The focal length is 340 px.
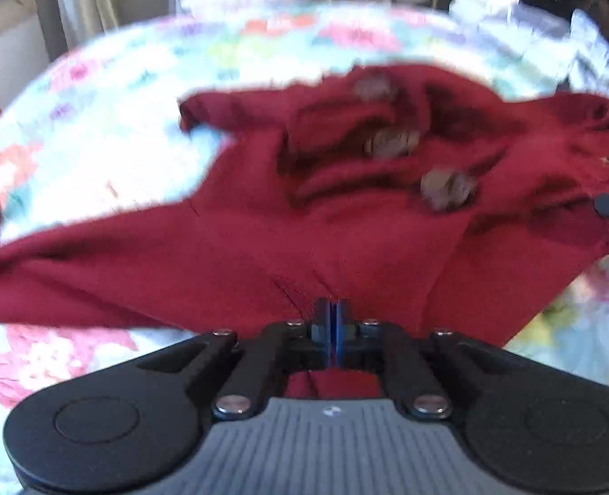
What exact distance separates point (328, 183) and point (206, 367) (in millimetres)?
188

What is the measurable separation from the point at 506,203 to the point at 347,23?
558 mm

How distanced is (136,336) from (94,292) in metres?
0.046

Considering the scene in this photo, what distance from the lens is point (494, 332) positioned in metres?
0.169

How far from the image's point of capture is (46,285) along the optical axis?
204 mm

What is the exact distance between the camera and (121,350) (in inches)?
7.28

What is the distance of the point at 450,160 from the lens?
25.8 centimetres

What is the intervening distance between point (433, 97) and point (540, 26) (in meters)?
0.468

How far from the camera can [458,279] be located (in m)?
0.200

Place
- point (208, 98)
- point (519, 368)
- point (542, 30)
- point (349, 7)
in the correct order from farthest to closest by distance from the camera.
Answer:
point (349, 7) > point (542, 30) > point (208, 98) > point (519, 368)

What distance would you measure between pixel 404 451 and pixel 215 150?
302 millimetres

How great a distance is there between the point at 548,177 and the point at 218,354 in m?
0.265

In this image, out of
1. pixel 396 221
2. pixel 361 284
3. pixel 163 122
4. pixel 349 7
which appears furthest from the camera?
pixel 349 7

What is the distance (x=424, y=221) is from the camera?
216 millimetres

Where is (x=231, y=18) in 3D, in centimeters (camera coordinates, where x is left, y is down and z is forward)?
(17.7, -51.6, 62.7)

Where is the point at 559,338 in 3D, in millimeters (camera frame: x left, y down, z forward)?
(-180, 68, 183)

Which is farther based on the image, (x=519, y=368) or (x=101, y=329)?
(x=101, y=329)

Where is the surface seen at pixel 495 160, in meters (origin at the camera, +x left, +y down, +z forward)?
(-0.166, -0.074, 0.252)

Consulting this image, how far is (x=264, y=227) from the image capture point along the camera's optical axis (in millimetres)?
222

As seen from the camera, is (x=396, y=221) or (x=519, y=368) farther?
(x=396, y=221)

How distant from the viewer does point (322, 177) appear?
245 mm

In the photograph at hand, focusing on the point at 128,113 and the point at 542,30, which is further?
the point at 542,30

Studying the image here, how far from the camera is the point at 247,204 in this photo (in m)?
0.233
